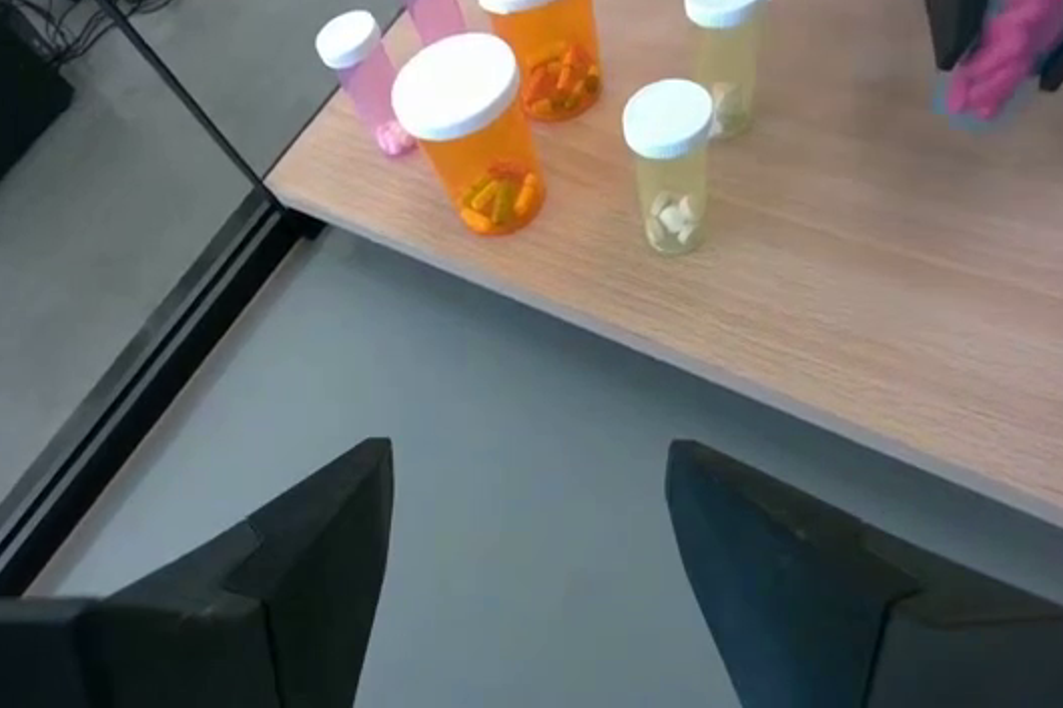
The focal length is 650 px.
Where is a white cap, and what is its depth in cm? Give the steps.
Position in the image: (456, 87)
Opposite edges: (398, 115), (515, 57)
Size in pixels = sqrt((515 - 398)^2 + (115 - 57)^2) = 131 px
Actual size: about 4.4 cm
Depth = focal length * actual size / size in pixels = 650 * 4.4 / 131 = 21.8 cm
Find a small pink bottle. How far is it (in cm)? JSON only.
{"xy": [349, 39], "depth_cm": 26.1}
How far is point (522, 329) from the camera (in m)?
0.299
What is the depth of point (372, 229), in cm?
29.5
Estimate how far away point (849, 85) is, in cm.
25.1
